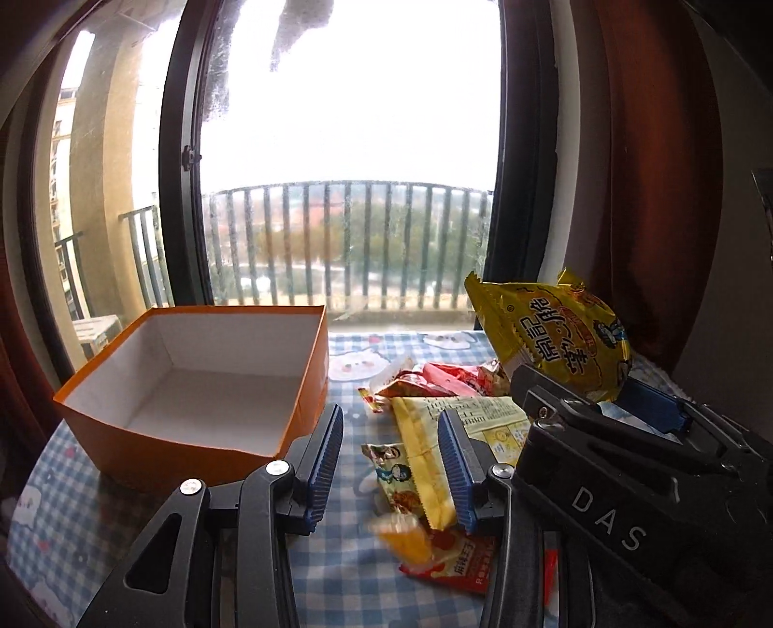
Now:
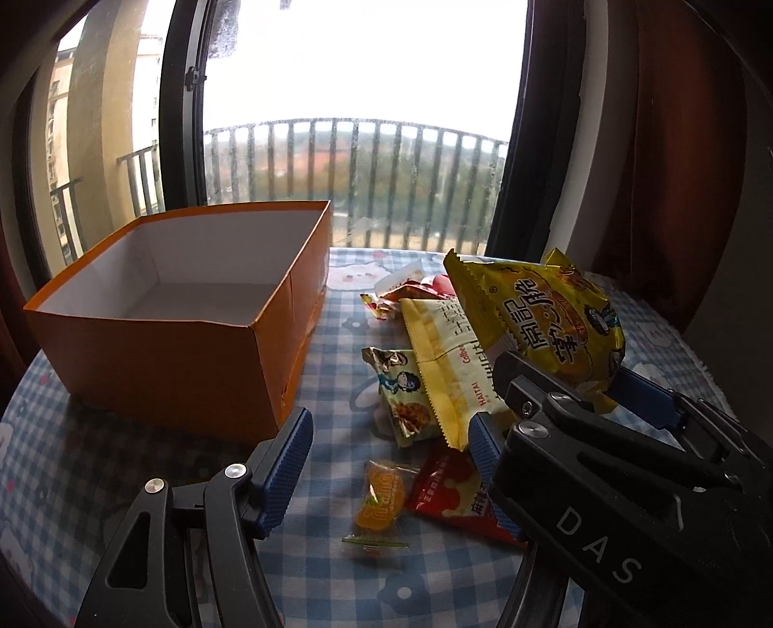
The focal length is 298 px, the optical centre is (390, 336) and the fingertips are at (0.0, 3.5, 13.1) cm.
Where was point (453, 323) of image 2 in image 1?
[436, 422]
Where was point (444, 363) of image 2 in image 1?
[429, 458]
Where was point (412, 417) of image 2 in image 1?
[405, 502]
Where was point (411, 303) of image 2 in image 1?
[401, 401]
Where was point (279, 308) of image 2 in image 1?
[293, 430]
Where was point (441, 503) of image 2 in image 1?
[430, 567]
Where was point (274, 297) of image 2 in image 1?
[288, 427]
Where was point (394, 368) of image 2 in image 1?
[389, 461]
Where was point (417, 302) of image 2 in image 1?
[406, 400]
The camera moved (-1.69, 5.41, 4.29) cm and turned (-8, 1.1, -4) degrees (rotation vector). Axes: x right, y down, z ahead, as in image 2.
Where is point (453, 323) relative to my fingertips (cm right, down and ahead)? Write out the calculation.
Match in image 1: (436, 422)
Lens distortion: small
With the camera's turn undone = (436, 422) rotated by (8, -1.1, 4) degrees = (424, 381)
Shift in y = 381 - 323 = 58 px
Pixels from centre = 381 - 336 = 45 px
Depth = (focal length * move down - pixels from centre * move ahead) / shift = (298 * 5.41 - 45 * 4.29) / 58 = (1612.18 - 193.05) / 58 = 1419.13 / 58 = 24.5 cm
Right of the camera = (x - centre x) * depth / focal length = (453 - 390) * 24.5 / 298 = 5.2 cm
Down from the camera = (y - centre y) * depth / focal length = (323 - 336) * 24.5 / 298 = -1.1 cm
From the fingertips = (right, down, depth) - fingertips = (5.2, -1.1, 24.5) - (0.0, 3.5, 13.1) = (5.2, -4.6, 11.4) cm
Between the fingers? no
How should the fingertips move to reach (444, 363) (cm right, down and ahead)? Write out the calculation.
Match in image 1: (429, 458)
Lens distortion: too large to triangulate
Depth ≈ 22.4 cm
Right of the camera = (x - centre x) * depth / focal length = (444 - 390) * 22.4 / 298 = 4.1 cm
Down from the camera = (y - centre y) * depth / focal length = (363 - 336) * 22.4 / 298 = 2.0 cm
From the fingertips = (right, down, depth) - fingertips = (4.1, 2.0, 22.4) - (0.0, 3.5, 13.1) = (4.1, -1.5, 9.3) cm
Between the fingers? no
